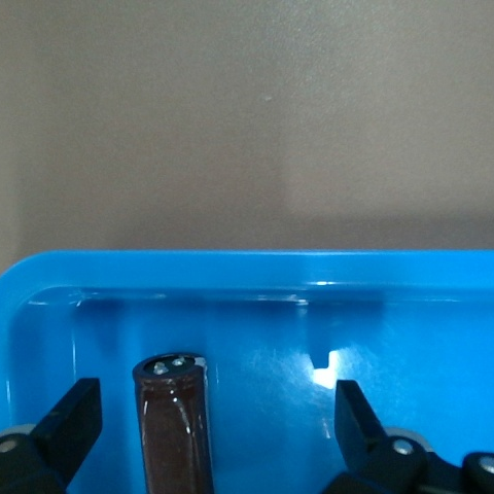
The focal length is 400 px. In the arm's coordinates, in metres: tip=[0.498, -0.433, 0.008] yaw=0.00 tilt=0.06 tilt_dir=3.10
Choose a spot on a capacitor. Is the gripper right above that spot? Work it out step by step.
Capacitor: at (175, 422)
Where the gripper would land: (221, 388)
Offset right in the image: about -0.015 m
Offset up in the image: about -0.002 m
Image right, in the arm's axes = (cos(yaw), sin(yaw)) = (cos(0.00), sin(0.00)) = (1.000, 0.000)
Image up, in the arm's axes = (-sin(yaw), cos(yaw)) = (0.000, 1.000)
Move = offset right * image right + offset up * image up = -0.015 * (1.000, 0.000) + (-0.002) * (0.000, 1.000) = (-0.015, -0.002) m
New position = tip + move = (0.498, -0.433) + (-0.015, -0.002) = (0.483, -0.435) m
Length of the move = sqrt((-0.015)^2 + (-0.002)^2) = 0.015 m
Lined up (within 0.02 m)? 0.015 < 0.02, so yes
